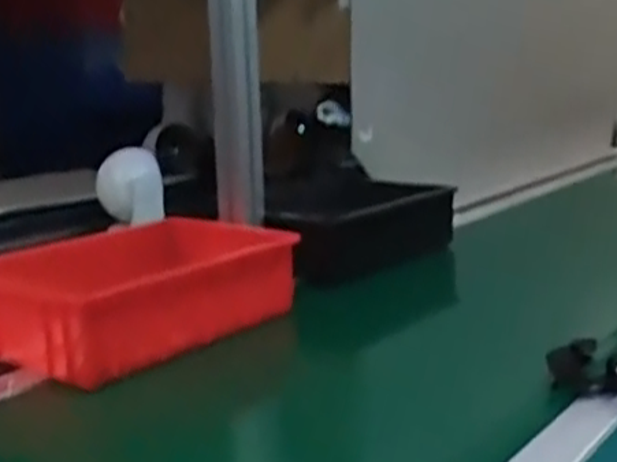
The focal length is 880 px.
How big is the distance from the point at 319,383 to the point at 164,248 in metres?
0.243

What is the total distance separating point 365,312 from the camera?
1.060m

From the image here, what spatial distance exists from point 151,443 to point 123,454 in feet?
0.118

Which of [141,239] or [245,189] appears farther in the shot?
[245,189]

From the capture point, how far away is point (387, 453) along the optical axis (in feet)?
3.834

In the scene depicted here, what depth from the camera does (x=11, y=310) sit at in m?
0.814

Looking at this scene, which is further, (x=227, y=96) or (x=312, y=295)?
(x=227, y=96)

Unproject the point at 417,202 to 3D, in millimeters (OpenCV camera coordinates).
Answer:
(142, -36, 1139)

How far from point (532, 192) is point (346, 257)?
1.441ft

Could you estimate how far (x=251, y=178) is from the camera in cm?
111.3

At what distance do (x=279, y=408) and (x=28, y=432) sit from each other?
0.325 meters

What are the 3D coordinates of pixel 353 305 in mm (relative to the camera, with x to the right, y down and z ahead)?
(53, 88, 1040)

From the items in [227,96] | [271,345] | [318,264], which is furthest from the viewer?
[318,264]

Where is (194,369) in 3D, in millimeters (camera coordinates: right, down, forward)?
(-116, 142, 902)

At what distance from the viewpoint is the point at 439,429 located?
1213mm

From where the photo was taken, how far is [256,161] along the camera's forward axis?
111.2 cm

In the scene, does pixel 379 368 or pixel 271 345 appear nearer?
pixel 271 345

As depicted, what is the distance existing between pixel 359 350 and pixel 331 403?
72mm

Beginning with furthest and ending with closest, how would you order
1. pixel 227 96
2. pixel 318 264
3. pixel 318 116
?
pixel 318 116
pixel 318 264
pixel 227 96

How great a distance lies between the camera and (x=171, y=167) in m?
2.077

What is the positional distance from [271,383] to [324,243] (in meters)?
0.269

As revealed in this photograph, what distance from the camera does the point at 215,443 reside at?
0.958 m

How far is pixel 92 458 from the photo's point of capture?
2.735 feet
